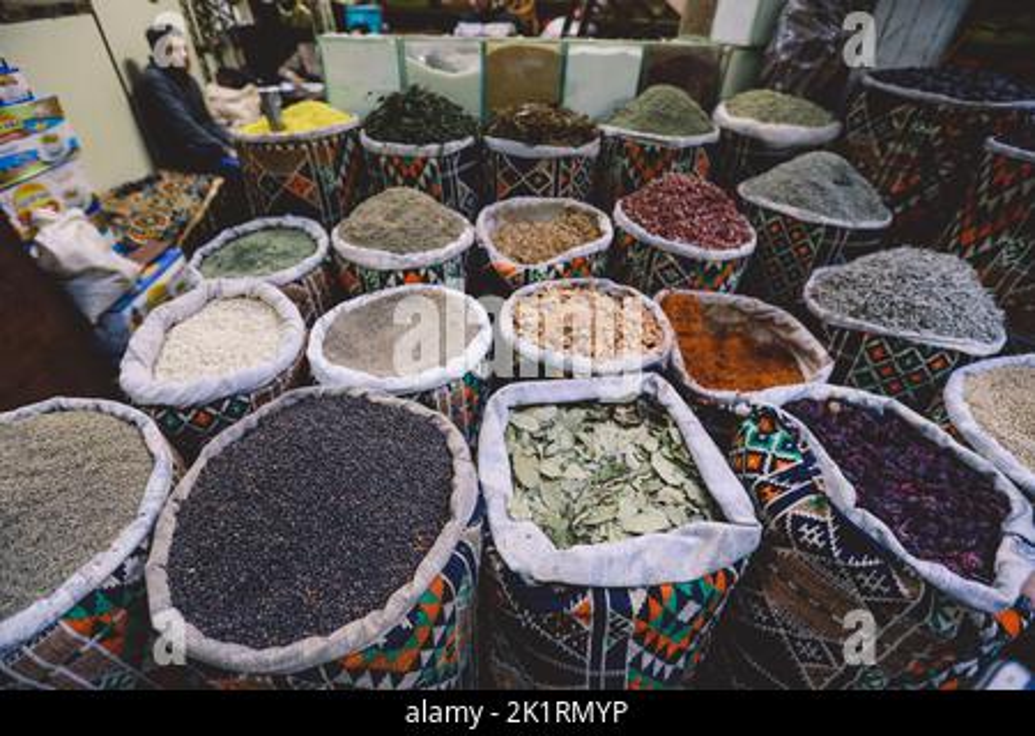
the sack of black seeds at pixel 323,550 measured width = 47.6 cm
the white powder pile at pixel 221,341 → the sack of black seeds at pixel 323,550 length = 57.2 cm
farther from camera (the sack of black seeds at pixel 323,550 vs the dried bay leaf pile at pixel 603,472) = the dried bay leaf pile
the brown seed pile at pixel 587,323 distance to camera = 134.1 cm
